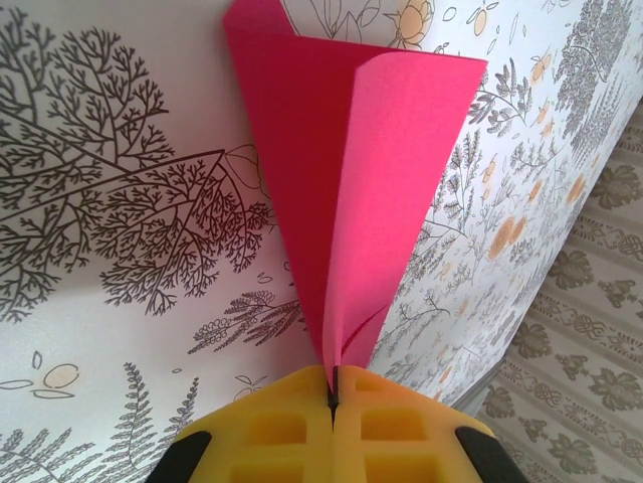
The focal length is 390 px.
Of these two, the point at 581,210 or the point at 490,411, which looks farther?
the point at 490,411

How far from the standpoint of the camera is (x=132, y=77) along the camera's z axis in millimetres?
77

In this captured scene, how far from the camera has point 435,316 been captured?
0.291 meters

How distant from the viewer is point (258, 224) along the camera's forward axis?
12.0cm

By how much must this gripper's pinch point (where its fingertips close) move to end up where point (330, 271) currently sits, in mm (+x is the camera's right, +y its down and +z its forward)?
(-1, -27, 5)

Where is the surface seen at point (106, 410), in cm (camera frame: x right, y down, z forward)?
(-6.2, 4.7, 10.9)

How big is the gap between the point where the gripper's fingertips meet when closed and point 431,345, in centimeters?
24.6

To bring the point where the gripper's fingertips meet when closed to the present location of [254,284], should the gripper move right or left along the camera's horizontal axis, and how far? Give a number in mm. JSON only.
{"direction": "left", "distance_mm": 25}

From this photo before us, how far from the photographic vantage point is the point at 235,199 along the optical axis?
109 mm

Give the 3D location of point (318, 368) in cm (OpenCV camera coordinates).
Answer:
(-0.1, 2.8, 8.7)

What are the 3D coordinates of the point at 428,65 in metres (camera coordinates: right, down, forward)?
(0.025, -0.043, 0.095)

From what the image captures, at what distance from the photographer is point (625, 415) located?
58.4cm

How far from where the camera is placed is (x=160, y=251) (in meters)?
0.099

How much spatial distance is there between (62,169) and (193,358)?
7.2cm

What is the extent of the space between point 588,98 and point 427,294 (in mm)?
236

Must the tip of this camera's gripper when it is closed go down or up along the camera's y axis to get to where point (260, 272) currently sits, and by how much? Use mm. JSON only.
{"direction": "up", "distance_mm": 24}

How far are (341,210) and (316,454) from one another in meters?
0.051

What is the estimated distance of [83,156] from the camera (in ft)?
0.254

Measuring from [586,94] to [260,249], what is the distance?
0.333 meters

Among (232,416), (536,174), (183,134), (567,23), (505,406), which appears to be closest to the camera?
(232,416)

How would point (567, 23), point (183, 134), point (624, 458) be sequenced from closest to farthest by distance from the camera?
point (183, 134)
point (567, 23)
point (624, 458)

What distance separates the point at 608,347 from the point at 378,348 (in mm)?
546

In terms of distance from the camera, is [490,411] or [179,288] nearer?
[179,288]

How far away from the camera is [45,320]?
0.086 meters

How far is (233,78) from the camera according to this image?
0.305ft

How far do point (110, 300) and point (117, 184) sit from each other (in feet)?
0.098
